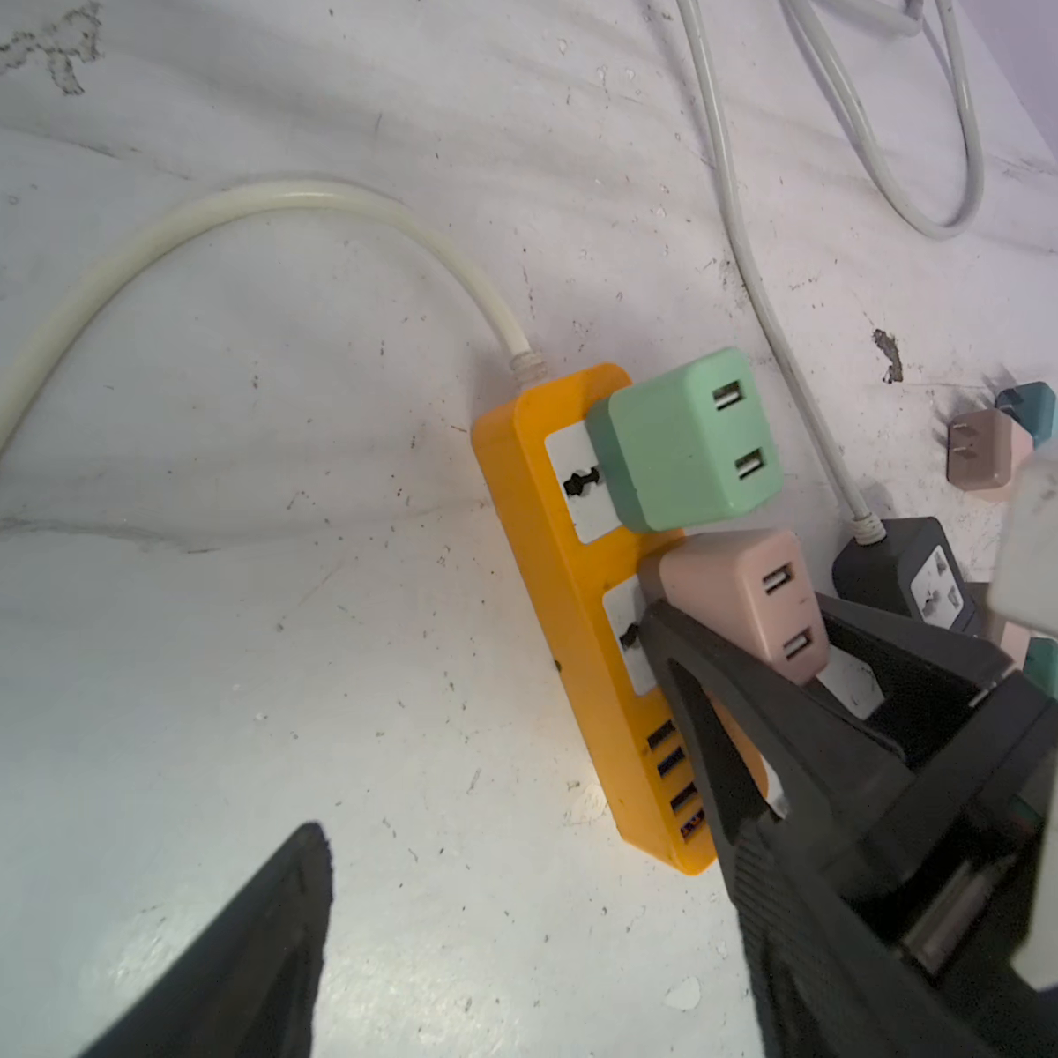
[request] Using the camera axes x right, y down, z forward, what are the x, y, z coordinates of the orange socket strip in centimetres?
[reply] (3.0, 7.1, 18.5)
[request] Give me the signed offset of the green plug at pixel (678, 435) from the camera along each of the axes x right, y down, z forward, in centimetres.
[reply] (3.5, -2.1, 15.5)
